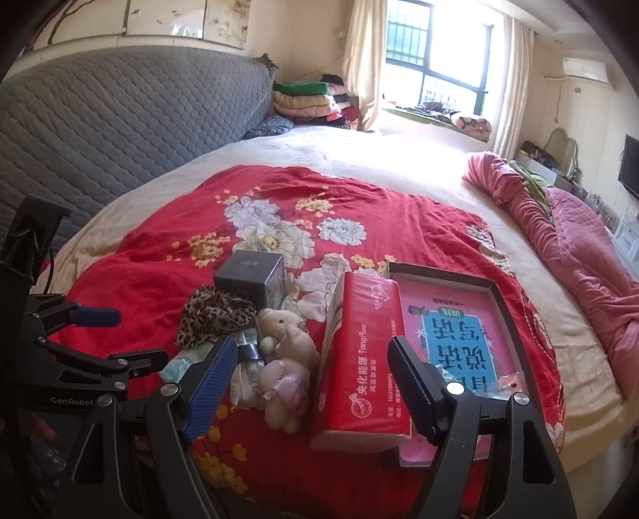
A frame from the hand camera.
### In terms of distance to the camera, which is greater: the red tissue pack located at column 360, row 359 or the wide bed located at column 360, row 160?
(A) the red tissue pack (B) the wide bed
(B)

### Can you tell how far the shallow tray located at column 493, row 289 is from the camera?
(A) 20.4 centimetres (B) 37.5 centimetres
(B)

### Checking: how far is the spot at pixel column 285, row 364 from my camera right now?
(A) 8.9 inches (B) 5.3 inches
(A)

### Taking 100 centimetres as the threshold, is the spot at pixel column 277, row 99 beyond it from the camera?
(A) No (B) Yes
(B)

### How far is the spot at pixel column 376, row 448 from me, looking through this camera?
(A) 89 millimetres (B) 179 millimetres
(B)

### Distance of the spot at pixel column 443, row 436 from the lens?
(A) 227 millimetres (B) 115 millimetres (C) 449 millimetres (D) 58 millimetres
(D)

